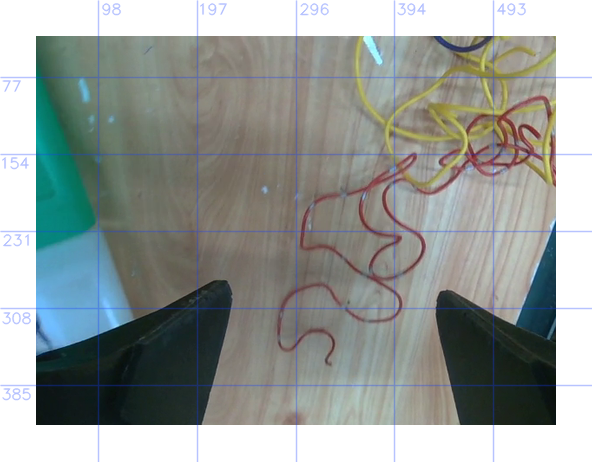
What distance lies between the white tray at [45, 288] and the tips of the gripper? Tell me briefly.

About 10.2 centimetres straight-line.

